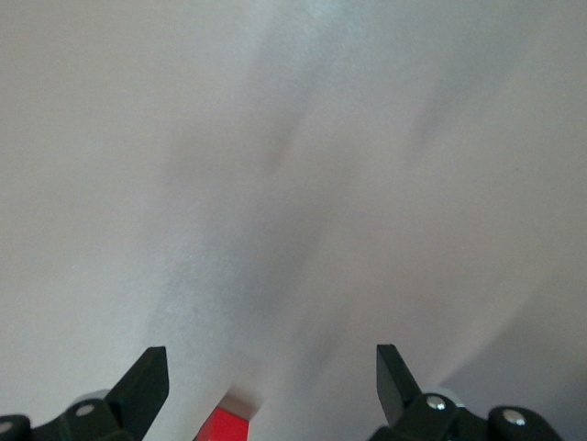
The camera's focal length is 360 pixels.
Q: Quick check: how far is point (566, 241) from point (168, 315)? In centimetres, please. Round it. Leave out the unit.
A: 33
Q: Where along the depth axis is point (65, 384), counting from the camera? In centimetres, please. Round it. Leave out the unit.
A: 31
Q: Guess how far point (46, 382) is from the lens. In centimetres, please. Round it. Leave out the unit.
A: 31
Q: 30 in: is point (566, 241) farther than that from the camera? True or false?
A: False.
